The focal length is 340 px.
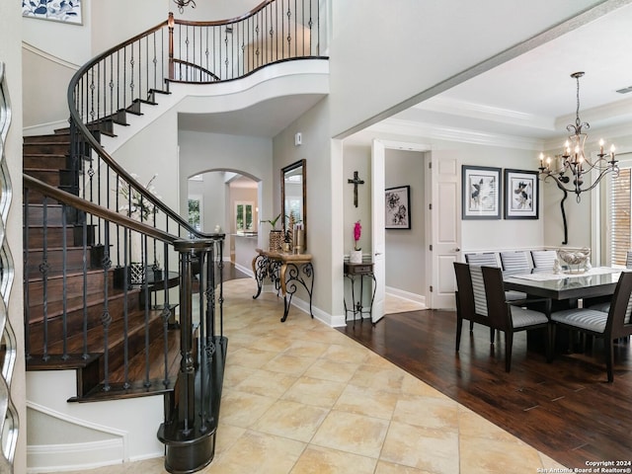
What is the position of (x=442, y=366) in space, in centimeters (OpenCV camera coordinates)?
(114, 116, 307)

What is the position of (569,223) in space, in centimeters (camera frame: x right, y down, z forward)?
(423, -22, 573)

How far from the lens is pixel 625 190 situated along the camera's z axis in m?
5.09

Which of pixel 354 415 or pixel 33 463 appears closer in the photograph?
pixel 33 463

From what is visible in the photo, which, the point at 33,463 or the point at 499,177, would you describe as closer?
the point at 33,463

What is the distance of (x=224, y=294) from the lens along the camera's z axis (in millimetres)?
6484

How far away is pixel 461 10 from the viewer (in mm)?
2277

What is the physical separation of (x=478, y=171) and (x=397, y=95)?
3221 millimetres

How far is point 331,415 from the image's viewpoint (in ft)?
7.43

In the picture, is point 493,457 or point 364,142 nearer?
point 493,457

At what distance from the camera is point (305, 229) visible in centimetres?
513

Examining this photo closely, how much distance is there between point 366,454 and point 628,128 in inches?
235

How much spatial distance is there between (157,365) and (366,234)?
3.26 metres

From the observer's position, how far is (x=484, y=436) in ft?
6.63

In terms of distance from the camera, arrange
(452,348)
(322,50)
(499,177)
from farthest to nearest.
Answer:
(499,177)
(322,50)
(452,348)

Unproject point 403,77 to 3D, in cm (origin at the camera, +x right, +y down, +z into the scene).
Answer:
(73, -133, 287)

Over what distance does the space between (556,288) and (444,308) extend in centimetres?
232

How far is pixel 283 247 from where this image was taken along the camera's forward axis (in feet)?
17.1

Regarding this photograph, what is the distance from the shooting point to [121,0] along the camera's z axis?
214 inches

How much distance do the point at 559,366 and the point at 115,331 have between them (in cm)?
365

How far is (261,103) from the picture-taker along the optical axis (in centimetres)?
463

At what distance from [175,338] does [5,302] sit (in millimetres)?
1551

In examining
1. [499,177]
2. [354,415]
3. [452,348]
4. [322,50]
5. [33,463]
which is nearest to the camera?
[33,463]
